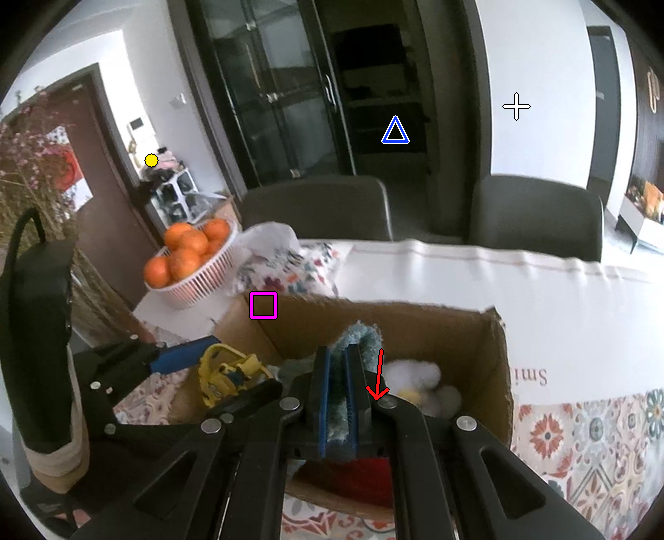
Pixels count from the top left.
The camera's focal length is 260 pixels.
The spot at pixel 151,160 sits 131.2 centimetres from the camera.
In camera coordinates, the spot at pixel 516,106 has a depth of 68.0 centimetres.
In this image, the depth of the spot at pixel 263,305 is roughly 23.9 centimetres.
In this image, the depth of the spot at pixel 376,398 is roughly 8.1 centimetres.
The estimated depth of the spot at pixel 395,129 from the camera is 245.1 centimetres.
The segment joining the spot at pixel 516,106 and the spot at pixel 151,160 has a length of 219.6 centimetres.
